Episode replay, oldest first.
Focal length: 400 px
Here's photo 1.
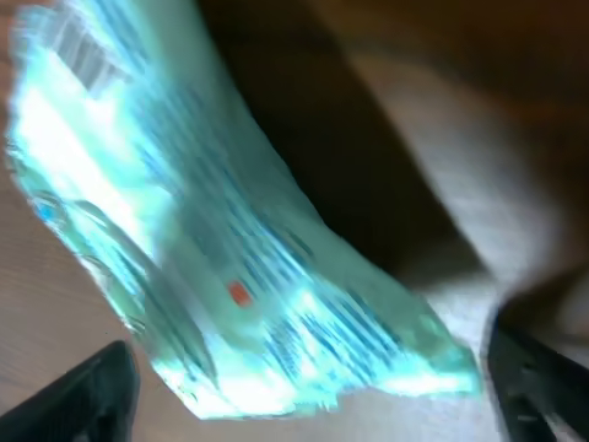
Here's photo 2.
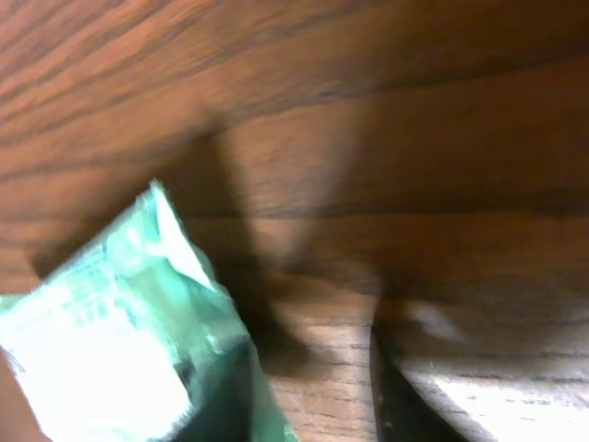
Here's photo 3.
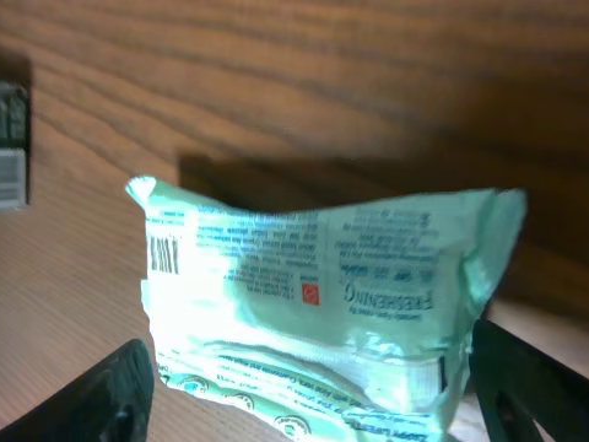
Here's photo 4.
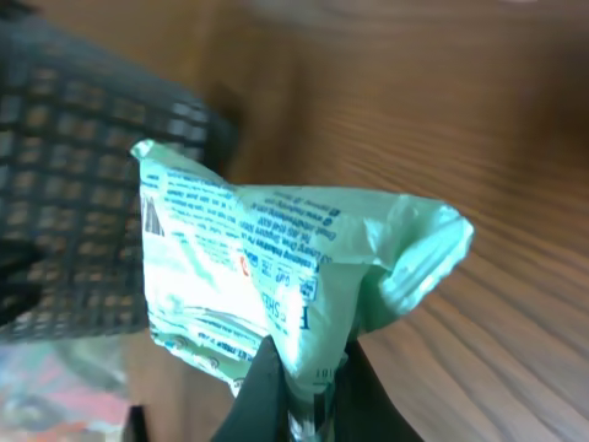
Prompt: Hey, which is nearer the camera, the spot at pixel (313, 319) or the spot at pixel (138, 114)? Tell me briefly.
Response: The spot at pixel (313, 319) is closer.

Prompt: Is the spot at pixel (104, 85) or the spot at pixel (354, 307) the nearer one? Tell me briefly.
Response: The spot at pixel (354, 307).

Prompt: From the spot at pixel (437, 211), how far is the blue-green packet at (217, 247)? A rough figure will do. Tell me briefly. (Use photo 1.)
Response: Best guess: 0.05m.

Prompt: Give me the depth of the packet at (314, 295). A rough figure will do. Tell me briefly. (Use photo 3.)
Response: Depth: 0.10m.

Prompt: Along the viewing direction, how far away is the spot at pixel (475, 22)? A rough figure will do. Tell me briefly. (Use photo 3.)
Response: Roughly 0.10m from the viewpoint.

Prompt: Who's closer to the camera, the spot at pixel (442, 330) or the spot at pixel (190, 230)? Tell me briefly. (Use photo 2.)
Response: The spot at pixel (442, 330), by the look of it.

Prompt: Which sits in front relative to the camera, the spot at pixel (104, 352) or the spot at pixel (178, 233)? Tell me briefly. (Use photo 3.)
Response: The spot at pixel (178, 233) is closer to the camera.

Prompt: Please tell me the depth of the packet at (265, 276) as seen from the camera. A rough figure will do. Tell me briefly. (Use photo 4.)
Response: 0.09m.

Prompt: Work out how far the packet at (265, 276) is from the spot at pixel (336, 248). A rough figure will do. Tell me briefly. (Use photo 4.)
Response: 0.02m or so.

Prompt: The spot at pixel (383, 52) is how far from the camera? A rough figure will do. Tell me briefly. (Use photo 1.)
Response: I'd estimate 0.08m.

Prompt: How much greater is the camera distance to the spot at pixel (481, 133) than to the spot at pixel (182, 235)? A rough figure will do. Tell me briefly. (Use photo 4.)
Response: It's 0.09m deeper.

